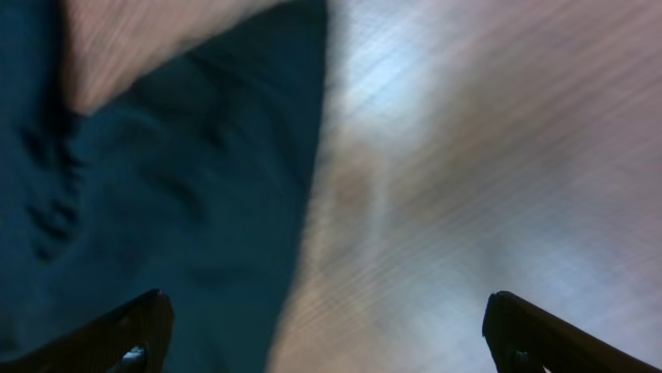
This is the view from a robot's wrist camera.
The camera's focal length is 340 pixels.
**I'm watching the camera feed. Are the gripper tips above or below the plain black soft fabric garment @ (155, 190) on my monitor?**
Below.

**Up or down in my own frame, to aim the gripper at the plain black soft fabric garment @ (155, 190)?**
Down.

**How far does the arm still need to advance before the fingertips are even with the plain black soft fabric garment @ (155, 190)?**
0.127 metres.

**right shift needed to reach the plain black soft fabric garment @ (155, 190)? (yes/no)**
No.

